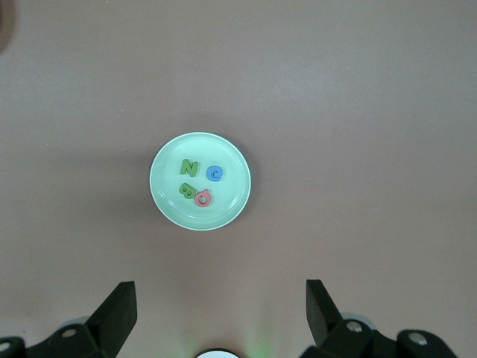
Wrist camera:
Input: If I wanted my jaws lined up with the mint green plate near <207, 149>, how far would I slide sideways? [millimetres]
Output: Left: 50 millimetres
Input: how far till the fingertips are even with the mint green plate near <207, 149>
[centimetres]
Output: Around 41.9 centimetres
